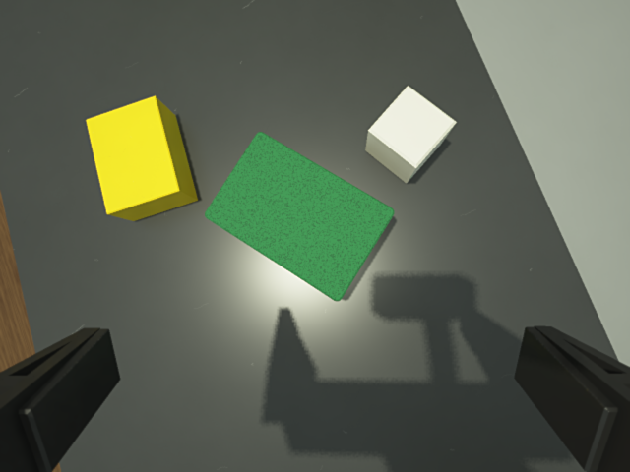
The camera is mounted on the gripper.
The estimated depth of the sponge near (299, 215) from the camera is 21.2 cm.
Judging by eye, the block near (408, 134) is 20.7 cm from the camera.
Relative to the camera, pixel (294, 145) sits at a depth of 25.1 cm.
In this image, pixel (28, 262) is behind pixel (579, 277) by roughly 3.5 cm.
